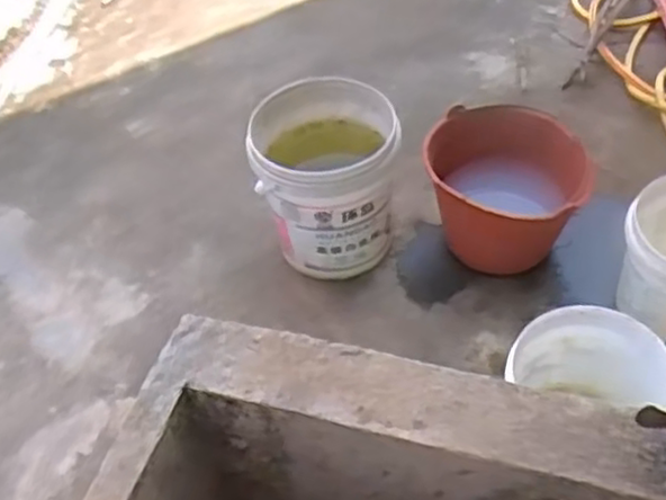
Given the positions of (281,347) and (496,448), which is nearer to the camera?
(496,448)

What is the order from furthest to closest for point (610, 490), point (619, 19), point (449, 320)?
point (619, 19)
point (449, 320)
point (610, 490)

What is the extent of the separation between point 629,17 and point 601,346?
51.39 inches

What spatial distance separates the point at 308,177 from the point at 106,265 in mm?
580

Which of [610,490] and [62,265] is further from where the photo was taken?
[62,265]

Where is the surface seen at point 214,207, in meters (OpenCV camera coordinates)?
(-0.295, -0.105, 1.951)

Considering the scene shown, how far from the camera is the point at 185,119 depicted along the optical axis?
213.7 centimetres

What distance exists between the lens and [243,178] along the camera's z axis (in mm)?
2008

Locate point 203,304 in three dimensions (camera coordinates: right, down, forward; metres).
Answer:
(-0.282, 0.119, 1.705)

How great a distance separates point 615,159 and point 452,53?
1.983ft

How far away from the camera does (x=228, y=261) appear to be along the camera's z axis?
181.9 centimetres

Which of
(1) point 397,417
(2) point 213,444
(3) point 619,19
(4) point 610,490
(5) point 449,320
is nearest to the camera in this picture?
(4) point 610,490

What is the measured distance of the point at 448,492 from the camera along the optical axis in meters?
0.679

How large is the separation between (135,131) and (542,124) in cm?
110.9

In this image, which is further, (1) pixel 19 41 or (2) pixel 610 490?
(1) pixel 19 41

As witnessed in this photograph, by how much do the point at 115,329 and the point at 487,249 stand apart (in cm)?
79.7

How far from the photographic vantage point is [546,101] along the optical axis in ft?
6.551

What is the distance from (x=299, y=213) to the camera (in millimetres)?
1568

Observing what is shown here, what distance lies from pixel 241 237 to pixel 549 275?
2.382 feet

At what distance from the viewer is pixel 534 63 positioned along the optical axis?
215.1 centimetres

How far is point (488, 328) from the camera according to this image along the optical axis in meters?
1.583

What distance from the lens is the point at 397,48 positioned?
2248 millimetres

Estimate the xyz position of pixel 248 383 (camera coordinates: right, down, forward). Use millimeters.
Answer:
(-76, 120, 706)
